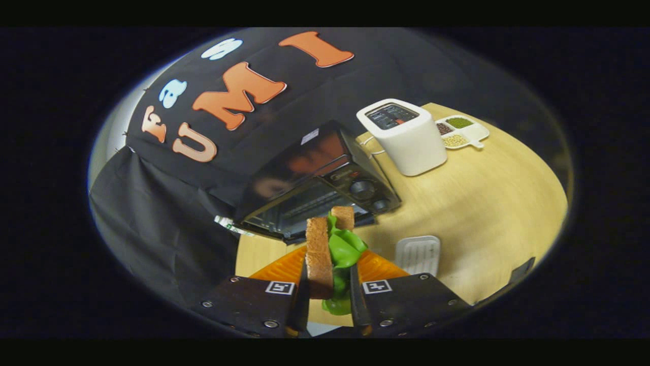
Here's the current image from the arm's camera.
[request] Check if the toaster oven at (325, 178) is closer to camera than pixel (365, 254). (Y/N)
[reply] N
